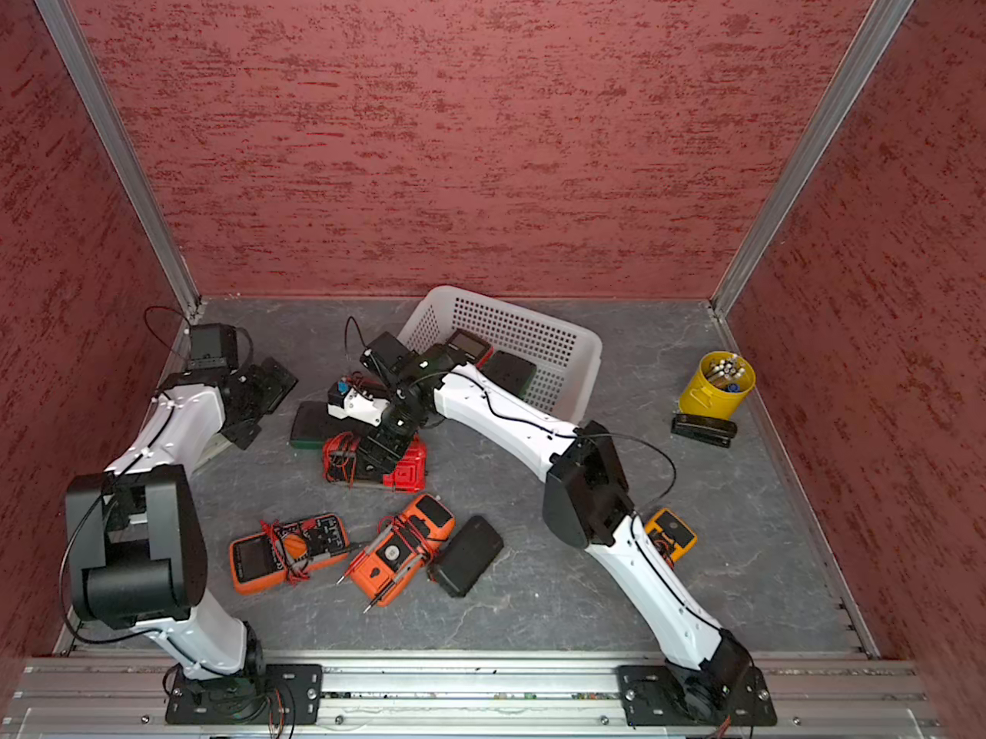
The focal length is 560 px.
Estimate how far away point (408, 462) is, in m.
0.902
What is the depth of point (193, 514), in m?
0.501
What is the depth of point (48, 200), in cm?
81.2
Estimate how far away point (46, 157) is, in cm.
81.1
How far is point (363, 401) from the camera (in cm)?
83.5
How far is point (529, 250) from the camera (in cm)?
116.8
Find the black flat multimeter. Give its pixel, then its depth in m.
(470, 551), 0.856 m
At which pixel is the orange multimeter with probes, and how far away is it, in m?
(401, 545), 0.846 m
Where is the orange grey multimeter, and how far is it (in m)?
(270, 558), 0.829 m
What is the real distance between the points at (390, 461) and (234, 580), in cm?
28.0
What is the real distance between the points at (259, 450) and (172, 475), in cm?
53.2
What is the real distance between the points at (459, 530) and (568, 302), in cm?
59.5
